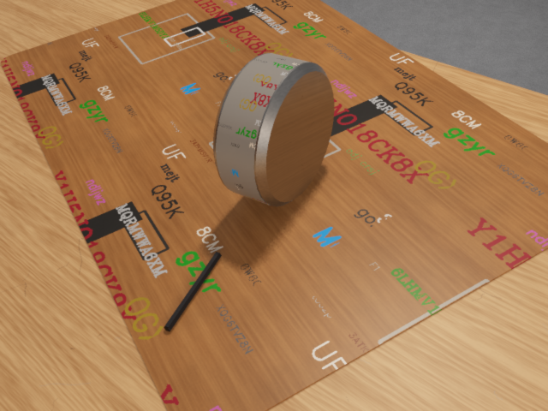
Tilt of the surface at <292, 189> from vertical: 0°
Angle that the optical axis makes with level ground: 43°
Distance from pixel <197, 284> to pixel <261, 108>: 0.100 m
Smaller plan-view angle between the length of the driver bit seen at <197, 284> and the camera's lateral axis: 65°
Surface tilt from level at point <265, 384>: 0°
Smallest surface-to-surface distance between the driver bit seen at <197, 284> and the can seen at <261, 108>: 0.036 m
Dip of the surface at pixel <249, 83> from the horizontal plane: 20°
